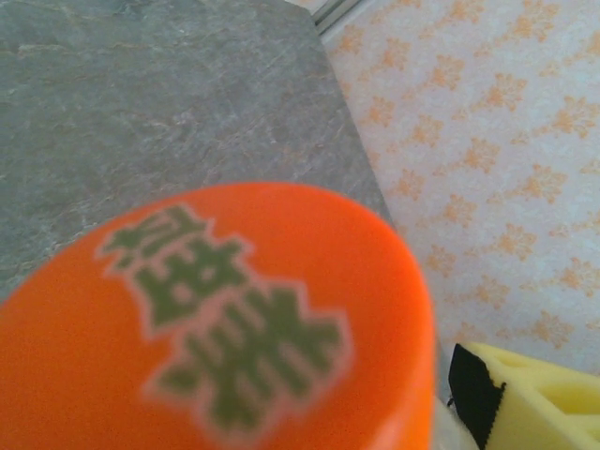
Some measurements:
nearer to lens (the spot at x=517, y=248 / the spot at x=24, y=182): The spot at x=24, y=182.
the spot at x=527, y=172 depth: 20 in.
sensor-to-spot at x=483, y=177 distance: 22 in.
